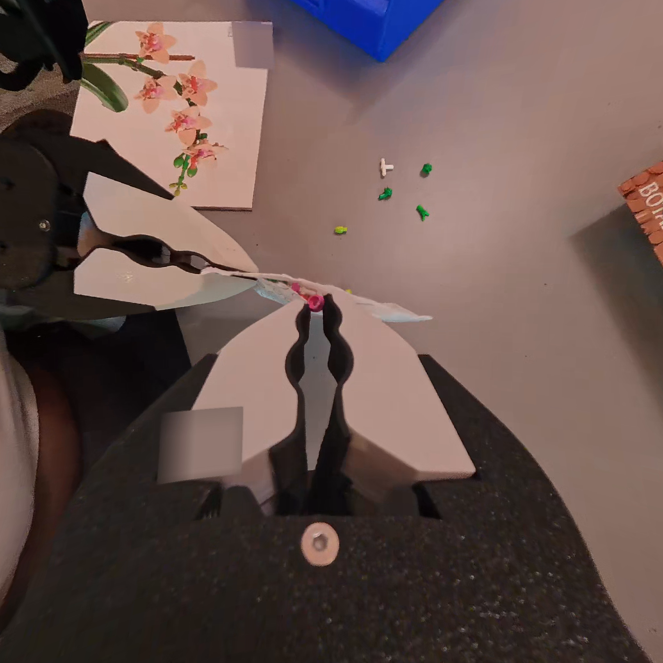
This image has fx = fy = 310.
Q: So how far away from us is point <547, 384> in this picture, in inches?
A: About 9.1 inches.
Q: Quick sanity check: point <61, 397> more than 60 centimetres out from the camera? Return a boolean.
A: False
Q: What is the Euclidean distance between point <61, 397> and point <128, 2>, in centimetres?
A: About 39.0 centimetres.
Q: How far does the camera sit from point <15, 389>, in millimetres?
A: About 223 millimetres.
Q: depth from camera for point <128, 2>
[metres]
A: About 0.304 metres.
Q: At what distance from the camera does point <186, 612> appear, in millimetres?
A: About 42 millimetres.
